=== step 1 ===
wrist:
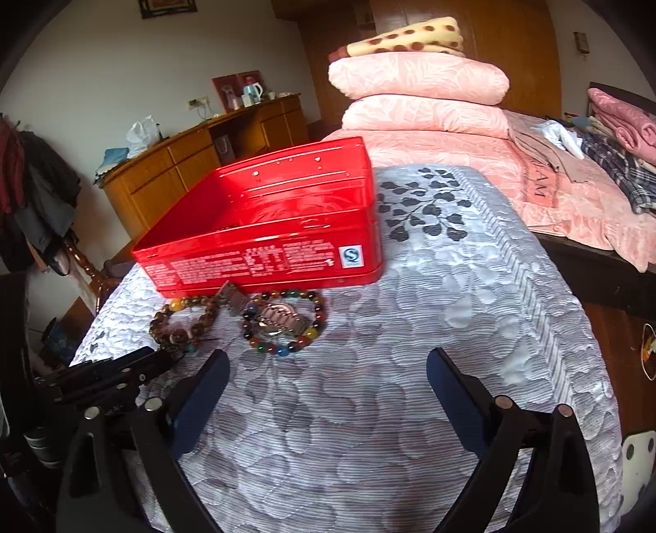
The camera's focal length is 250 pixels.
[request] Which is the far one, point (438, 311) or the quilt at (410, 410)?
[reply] point (438, 311)
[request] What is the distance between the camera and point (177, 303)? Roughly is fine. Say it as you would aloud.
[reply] twenty-two centimetres
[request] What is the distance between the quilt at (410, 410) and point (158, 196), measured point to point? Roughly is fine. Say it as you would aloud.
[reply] one hundred seventy centimetres
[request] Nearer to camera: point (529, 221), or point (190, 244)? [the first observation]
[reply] point (190, 244)
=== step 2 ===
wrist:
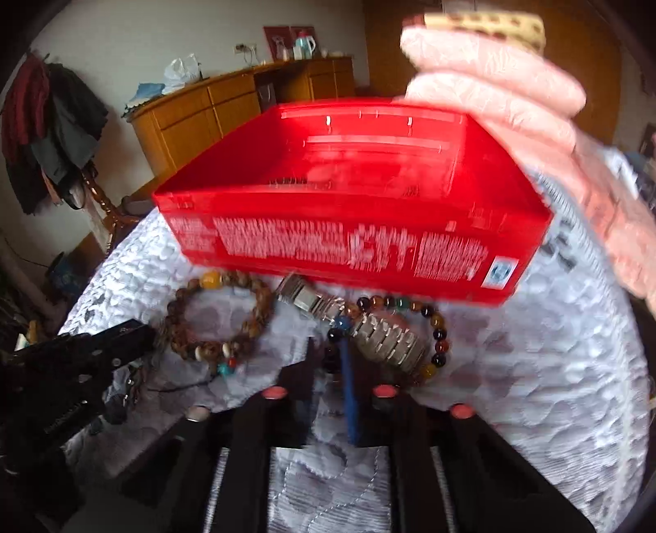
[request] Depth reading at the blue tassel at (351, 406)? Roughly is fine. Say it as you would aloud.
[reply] eight centimetres
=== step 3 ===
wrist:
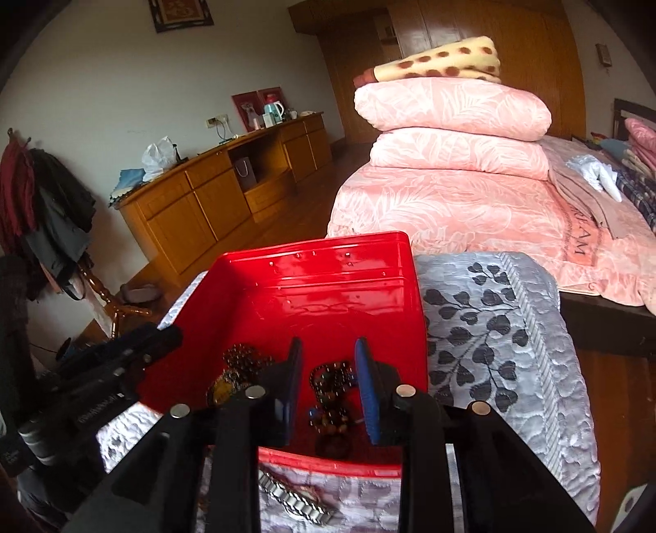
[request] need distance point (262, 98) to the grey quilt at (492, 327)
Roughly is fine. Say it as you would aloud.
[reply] two hundred ninety-two centimetres
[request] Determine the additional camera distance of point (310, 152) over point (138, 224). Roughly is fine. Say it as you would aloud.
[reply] one hundred eleven centimetres
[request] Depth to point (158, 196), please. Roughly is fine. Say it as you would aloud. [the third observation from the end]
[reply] one hundred twenty-six centimetres
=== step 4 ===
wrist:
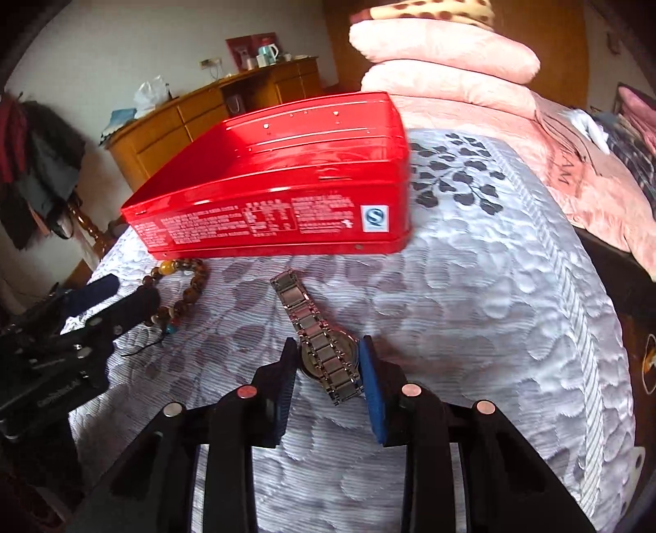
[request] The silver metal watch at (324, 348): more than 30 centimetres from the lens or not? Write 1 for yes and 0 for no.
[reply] 0
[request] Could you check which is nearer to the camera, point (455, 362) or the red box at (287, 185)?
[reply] point (455, 362)
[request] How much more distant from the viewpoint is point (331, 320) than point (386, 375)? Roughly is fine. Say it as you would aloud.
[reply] five centimetres
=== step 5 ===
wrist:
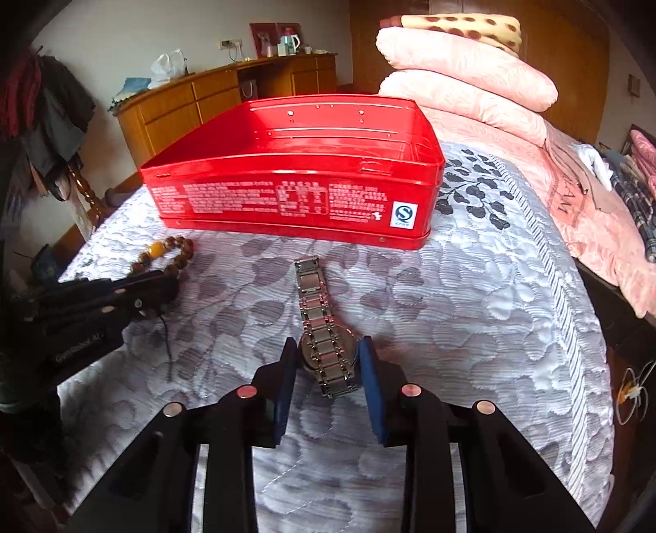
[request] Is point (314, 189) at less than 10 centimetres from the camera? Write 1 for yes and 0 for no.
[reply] 0
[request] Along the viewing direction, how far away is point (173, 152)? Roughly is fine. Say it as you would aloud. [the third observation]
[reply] one hundred twenty-eight centimetres
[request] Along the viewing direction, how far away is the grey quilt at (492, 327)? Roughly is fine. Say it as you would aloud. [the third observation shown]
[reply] twenty-one centimetres
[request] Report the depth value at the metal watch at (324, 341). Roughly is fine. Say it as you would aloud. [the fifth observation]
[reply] twelve centimetres
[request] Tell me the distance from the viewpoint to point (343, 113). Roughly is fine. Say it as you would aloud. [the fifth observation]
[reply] twenty-nine centimetres
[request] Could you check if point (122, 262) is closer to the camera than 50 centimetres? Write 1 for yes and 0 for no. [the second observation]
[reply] 1
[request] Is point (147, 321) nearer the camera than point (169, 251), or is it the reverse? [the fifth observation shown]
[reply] point (147, 321)
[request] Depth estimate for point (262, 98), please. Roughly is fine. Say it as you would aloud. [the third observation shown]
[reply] two hundred fifteen centimetres
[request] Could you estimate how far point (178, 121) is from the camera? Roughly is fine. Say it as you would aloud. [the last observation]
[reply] one hundred ten centimetres
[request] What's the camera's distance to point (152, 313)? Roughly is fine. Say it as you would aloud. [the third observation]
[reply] one hundred twenty-eight centimetres
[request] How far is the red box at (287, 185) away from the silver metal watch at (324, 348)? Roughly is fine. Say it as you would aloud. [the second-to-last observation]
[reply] nine centimetres
